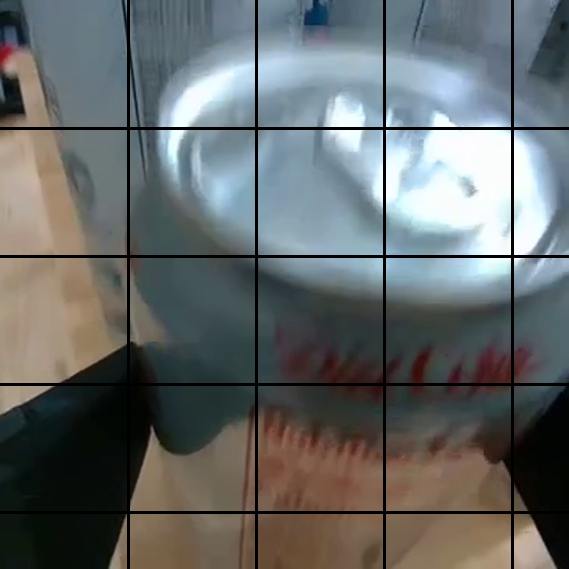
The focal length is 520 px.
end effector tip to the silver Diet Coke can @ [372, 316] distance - 5.4 cm
